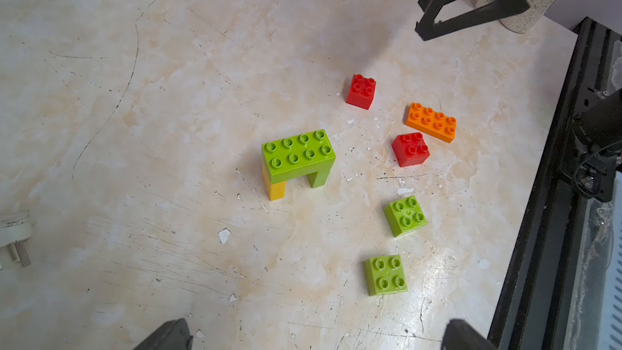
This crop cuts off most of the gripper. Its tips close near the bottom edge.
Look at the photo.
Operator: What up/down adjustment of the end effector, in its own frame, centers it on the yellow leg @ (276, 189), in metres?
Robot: down: 0.043
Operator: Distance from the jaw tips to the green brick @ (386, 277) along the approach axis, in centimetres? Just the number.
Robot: 12.8
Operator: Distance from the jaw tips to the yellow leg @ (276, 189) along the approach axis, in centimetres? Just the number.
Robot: 17.8
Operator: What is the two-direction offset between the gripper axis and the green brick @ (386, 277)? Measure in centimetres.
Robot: right: 7.0; down: 10.3
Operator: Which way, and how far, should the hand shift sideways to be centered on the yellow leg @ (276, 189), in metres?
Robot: left: 0.034
